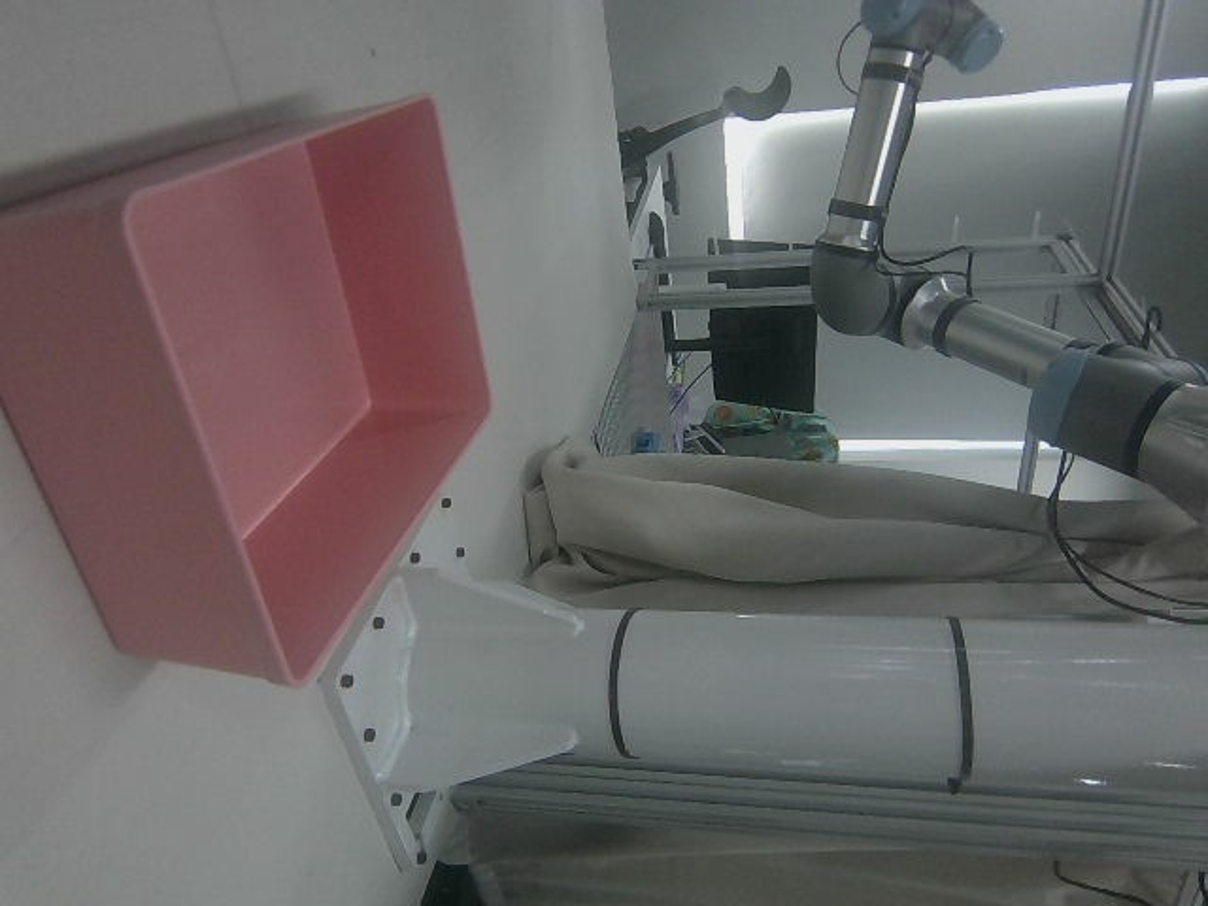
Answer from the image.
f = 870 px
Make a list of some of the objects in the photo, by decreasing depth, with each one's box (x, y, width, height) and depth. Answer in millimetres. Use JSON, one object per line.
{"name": "beige cloth", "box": [470, 445, 738, 461], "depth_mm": 1043}
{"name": "pink plastic box", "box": [0, 100, 489, 585], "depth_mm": 540}

